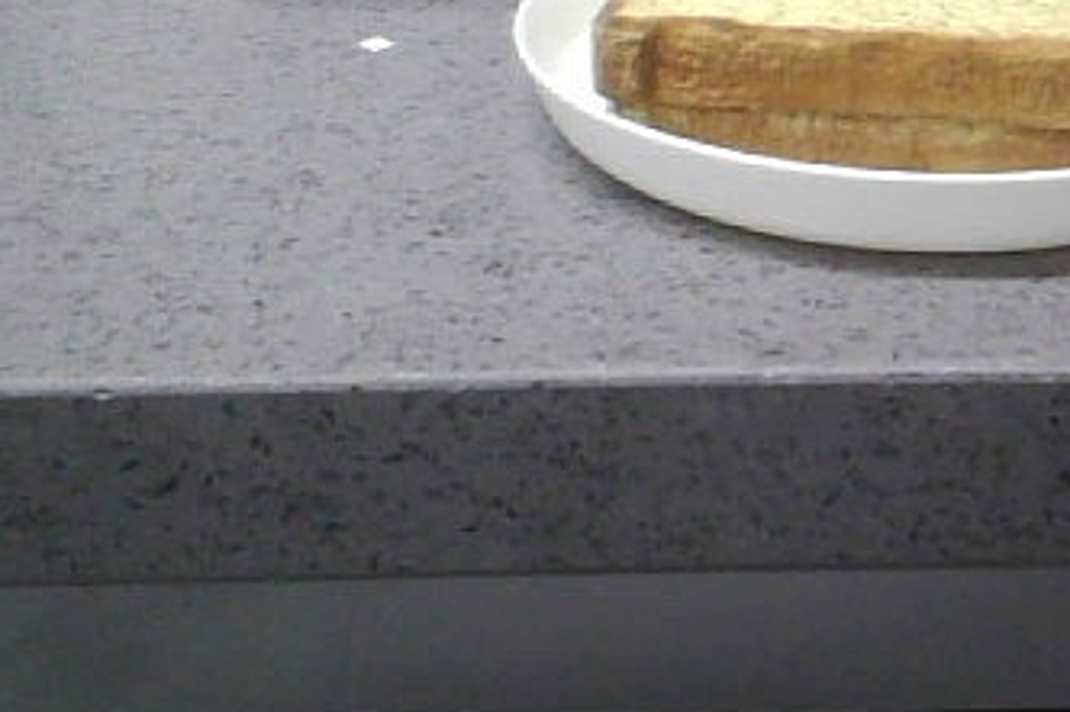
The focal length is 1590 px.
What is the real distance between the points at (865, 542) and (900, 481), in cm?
1.4
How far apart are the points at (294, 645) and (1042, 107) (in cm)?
17.5
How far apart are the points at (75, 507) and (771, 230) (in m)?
0.129
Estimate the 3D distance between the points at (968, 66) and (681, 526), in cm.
9.9
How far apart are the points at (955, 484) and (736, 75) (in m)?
0.088
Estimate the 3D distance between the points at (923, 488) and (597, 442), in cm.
5.6
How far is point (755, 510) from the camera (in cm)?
27.2
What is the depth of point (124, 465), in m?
0.265
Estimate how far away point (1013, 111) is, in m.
0.296
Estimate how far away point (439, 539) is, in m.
0.272
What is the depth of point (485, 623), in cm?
30.3
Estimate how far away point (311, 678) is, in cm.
30.7
